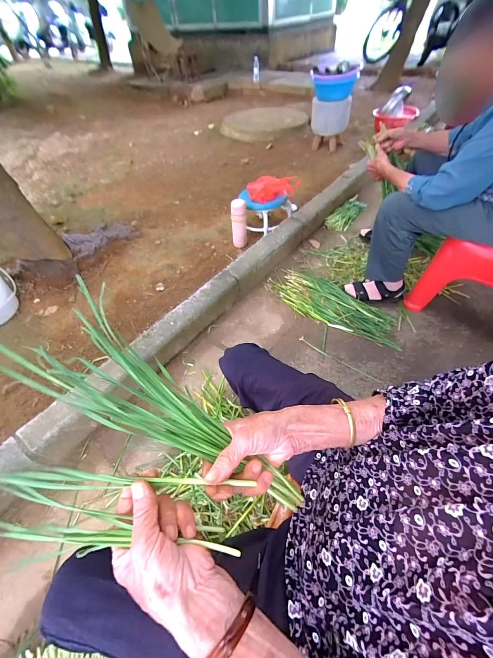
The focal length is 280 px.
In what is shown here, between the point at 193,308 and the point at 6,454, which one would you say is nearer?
the point at 6,454

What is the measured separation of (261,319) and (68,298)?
0.870 m

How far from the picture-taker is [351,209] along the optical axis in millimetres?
1756

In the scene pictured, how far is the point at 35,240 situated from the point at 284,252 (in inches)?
44.30

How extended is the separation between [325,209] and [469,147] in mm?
950

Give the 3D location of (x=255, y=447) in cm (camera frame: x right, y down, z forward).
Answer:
(0.9, 11.8, 27.7)

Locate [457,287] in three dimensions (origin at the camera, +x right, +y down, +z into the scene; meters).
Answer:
(0.937, -0.185, 1.228)

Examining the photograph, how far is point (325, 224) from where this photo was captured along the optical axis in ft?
5.410

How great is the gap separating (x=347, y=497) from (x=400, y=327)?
3.116 ft

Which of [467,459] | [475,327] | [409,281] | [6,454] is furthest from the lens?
[409,281]

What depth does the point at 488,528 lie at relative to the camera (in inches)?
6.71

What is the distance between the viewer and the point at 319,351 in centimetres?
102.7

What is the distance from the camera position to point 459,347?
1029 mm

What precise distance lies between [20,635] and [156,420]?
2.513ft

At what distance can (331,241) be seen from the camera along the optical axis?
1545 millimetres

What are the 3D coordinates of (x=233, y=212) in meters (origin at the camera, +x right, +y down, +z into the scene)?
(-0.065, -0.582, 1.374)

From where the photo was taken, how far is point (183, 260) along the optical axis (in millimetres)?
1442

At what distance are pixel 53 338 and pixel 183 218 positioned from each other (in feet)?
3.680

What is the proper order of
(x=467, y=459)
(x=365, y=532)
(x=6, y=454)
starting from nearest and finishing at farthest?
(x=467, y=459)
(x=365, y=532)
(x=6, y=454)

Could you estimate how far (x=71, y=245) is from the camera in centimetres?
143.6

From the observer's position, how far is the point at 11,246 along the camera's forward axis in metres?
1.210

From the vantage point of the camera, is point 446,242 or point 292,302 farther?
point 292,302

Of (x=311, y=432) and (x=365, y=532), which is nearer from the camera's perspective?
(x=365, y=532)
